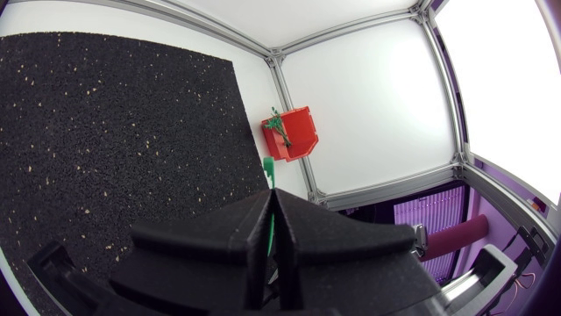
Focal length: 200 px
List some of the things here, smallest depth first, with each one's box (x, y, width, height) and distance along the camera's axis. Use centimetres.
green plastic plant: [264, 107, 28, 40], 52.3 cm
red plastic bin: [262, 106, 56, 56], 77.6 cm

